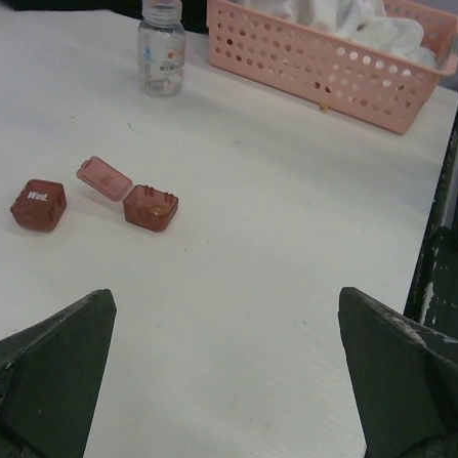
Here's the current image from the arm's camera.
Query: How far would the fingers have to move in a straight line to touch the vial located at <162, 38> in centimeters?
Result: About 35.1 cm
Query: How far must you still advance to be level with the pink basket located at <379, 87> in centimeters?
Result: About 33.7 cm
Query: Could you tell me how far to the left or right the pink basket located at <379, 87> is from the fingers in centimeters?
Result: Right 17.0 cm
